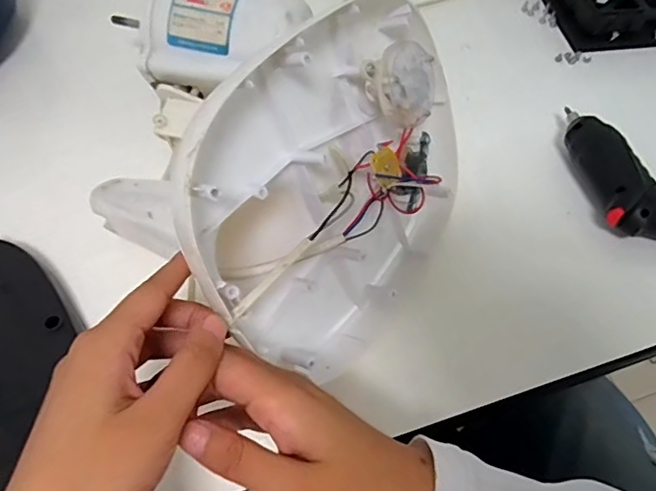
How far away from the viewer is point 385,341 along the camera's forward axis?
0.354 meters

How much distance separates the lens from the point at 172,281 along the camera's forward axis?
0.256 meters

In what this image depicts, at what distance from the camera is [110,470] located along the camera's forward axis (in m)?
0.191

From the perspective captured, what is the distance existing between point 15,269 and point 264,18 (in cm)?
27.0

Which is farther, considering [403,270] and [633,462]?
[633,462]

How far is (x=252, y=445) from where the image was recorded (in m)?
0.225

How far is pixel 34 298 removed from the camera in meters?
0.372

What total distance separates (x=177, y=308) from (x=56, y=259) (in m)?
0.191

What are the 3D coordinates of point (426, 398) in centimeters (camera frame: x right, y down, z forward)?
(6.5, 10.0, 33.4)

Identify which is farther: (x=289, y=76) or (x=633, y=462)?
(x=633, y=462)

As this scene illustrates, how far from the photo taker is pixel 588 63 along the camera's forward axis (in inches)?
20.57

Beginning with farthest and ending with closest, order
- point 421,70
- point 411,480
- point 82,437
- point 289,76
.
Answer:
point 421,70
point 289,76
point 411,480
point 82,437

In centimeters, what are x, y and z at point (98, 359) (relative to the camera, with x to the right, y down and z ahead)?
(-8.9, 4.4, 21.1)

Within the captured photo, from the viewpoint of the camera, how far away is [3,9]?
1.870 ft

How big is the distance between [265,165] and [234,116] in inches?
1.32

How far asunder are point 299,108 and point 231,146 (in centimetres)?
5.3

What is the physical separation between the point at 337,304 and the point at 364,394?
0.061 meters

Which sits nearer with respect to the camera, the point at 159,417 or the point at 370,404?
the point at 159,417

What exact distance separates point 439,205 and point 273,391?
22.5cm

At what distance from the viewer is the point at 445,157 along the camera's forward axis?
0.391 m

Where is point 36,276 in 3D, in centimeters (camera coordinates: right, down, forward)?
(-20.4, 2.2, 38.3)

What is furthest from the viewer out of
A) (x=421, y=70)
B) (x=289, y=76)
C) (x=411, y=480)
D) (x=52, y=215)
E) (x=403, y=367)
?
(x=52, y=215)

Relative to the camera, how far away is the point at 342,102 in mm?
324
